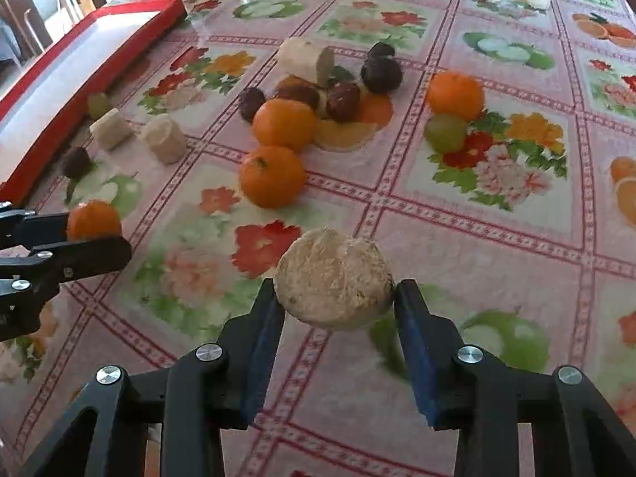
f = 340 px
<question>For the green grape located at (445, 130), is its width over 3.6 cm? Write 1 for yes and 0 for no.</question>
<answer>0</answer>
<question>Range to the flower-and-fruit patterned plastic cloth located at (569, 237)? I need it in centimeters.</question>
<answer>The flower-and-fruit patterned plastic cloth located at (569, 237) sits about 15.5 cm away.</answer>
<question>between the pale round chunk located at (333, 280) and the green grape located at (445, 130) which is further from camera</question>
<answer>The green grape.</answer>
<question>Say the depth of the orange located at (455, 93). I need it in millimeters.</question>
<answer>I'd estimate 187 mm.</answer>
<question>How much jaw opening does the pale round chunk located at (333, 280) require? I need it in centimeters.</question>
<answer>Close to 3.9 cm.</answer>
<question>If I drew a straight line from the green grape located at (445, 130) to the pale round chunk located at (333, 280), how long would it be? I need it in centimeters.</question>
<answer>I'd say 11.7 cm.</answer>
